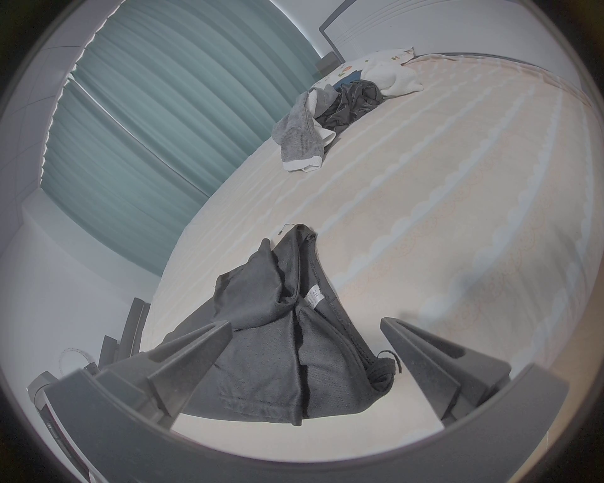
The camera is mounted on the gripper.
Camera distance of the point at (324,312) in inches? Roughly is fine.
=> 6 inches
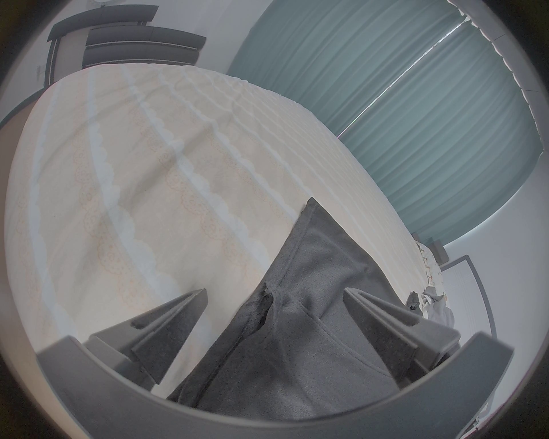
Camera distance of the point at (254,260) in inches? Roughly is fine.
=> 5 inches
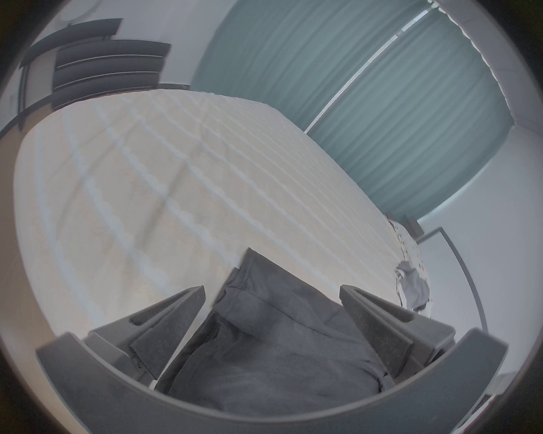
Camera distance of the point at (296,177) in inches? Roughly is fine.
=> 18 inches
